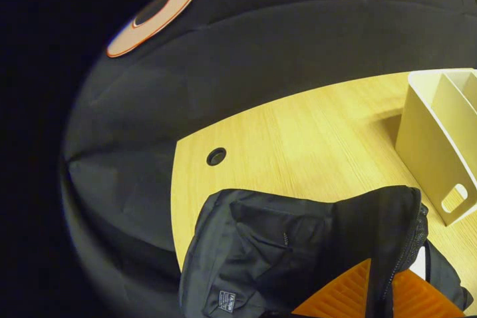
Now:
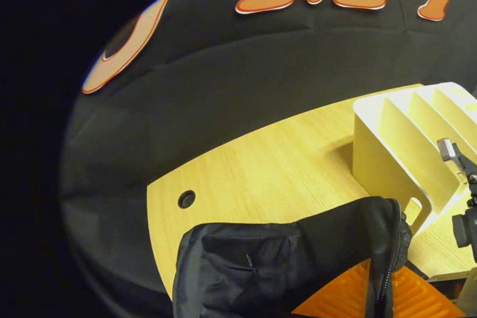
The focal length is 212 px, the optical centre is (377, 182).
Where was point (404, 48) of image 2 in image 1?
[462, 29]
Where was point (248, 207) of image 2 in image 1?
[280, 171]
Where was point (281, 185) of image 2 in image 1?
[318, 151]
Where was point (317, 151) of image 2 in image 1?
[360, 120]
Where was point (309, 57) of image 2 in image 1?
[363, 25]
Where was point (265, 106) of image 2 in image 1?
[311, 70]
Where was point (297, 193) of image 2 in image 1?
[334, 161]
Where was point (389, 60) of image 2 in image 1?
[446, 38]
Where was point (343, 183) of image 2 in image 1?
[384, 157]
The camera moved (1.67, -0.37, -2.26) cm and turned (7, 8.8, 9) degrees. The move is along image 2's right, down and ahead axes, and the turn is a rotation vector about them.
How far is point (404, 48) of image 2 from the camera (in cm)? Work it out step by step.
In image 1: (462, 29)
Lens distortion: too large to triangulate
Depth: about 57.4 cm
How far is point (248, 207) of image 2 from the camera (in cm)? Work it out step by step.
In image 1: (280, 171)
Lens distortion: too large to triangulate
Depth: about 39.9 cm
